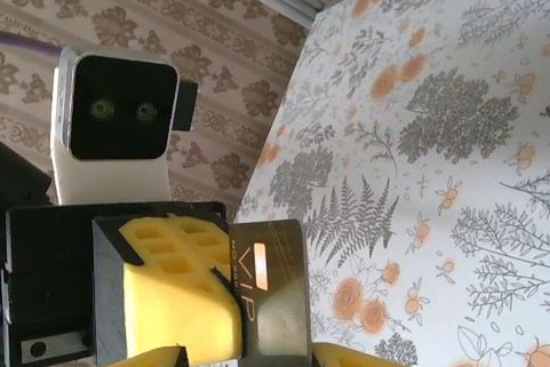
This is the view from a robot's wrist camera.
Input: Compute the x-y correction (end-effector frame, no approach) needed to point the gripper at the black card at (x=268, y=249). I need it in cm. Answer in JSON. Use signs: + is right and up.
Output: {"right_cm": 0.5, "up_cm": 2.1}
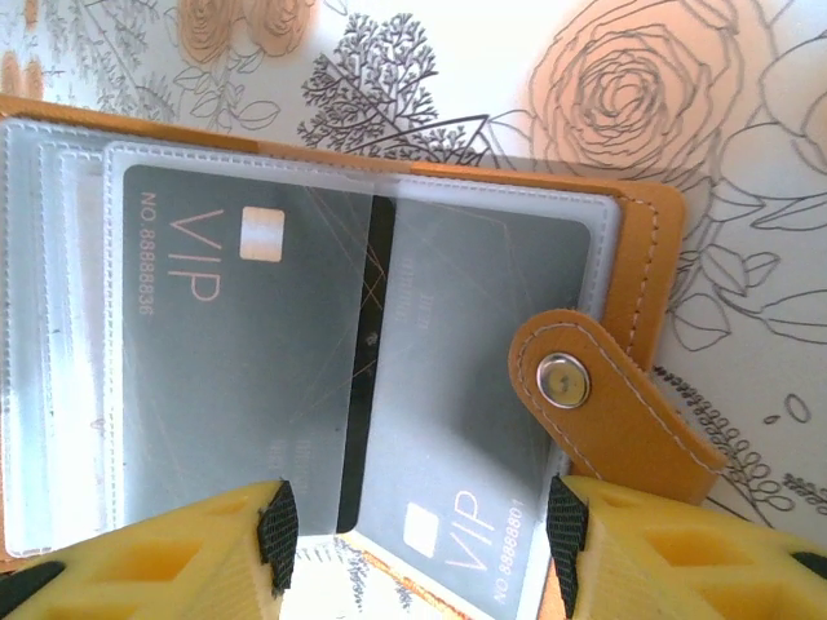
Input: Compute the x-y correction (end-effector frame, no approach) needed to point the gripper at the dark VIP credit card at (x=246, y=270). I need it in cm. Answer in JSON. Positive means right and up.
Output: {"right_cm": -3.7, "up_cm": 3.4}
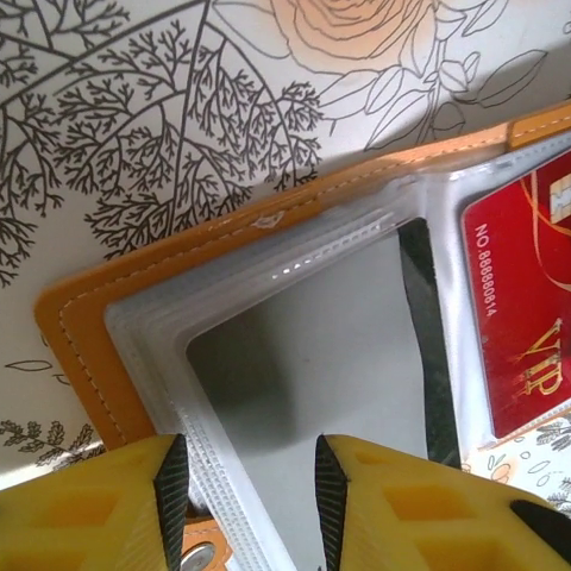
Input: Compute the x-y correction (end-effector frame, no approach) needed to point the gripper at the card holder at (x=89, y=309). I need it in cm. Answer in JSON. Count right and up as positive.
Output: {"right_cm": -3.0, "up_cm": 3.1}
